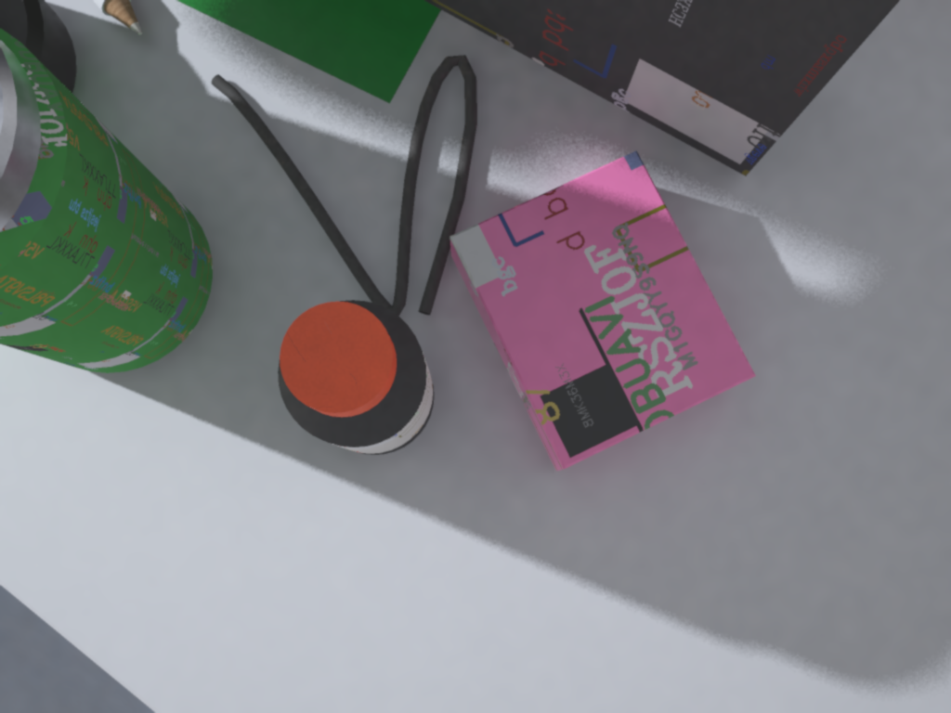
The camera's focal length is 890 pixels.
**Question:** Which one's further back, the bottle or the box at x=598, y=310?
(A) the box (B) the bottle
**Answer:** A

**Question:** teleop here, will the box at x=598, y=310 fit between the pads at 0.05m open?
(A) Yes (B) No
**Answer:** B

